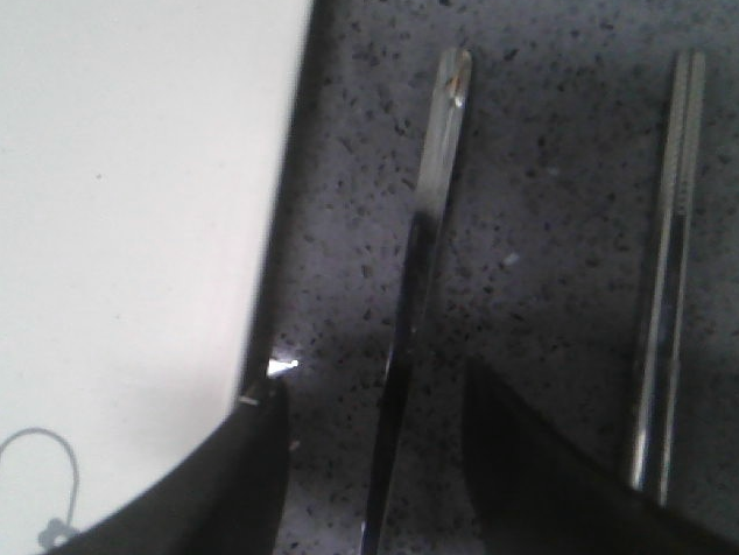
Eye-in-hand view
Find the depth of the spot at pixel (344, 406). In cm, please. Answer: Somewhere near 14.7 cm.
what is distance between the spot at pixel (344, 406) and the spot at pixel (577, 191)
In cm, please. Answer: Just about 8.0 cm.
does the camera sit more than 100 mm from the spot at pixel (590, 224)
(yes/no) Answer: Yes.
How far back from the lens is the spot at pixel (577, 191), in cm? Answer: It's 14.4 cm away.
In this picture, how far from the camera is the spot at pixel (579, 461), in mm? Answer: 82 mm.
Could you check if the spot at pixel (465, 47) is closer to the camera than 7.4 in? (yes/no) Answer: Yes.
